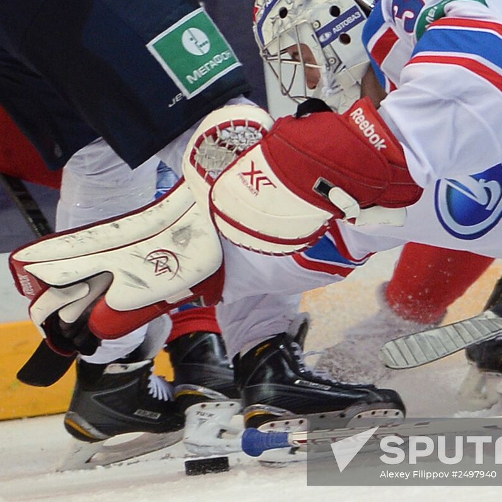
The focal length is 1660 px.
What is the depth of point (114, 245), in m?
2.704
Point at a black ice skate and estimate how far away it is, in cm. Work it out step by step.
Pixel: (303, 387)
Opposite edges: (235, 373), (403, 412)
Size in the image = sqrt((403 - 235)^2 + (412 - 373)^2) = 172 px
Actual size: about 31.3 cm
Distance = focal length * actual size / size in the image = 1660 * 31.3 / 172 = 302.1 cm
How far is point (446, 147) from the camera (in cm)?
248.3
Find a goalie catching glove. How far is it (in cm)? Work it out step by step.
Pixel: (136, 249)
Opposite edges: (43, 334), (271, 124)
Size in the image = sqrt((271 - 43)^2 + (334 - 124)^2) = 310 px
Actual size: about 50.4 cm
Distance = focal length * actual size / size in the image = 1660 * 50.4 / 310 = 269.9 cm
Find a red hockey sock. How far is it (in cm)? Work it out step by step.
Pixel: (431, 280)
Opposite edges: (387, 302), (491, 258)
Size in the image = sqrt((491 - 387)^2 + (302 - 258)^2) = 113 px
Actual size: about 23.3 cm
Distance = focal length * actual size / size in the image = 1660 * 23.3 / 113 = 342.3 cm
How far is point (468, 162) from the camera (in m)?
2.517
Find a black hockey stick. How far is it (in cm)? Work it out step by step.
Pixel: (43, 354)
Opposite edges: (21, 180), (48, 384)
Size in the image = sqrt((48 - 21)^2 + (384 - 180)^2) = 206 px
Actual size: about 37.2 cm
Distance = focal length * actual size / size in the image = 1660 * 37.2 / 206 = 299.8 cm
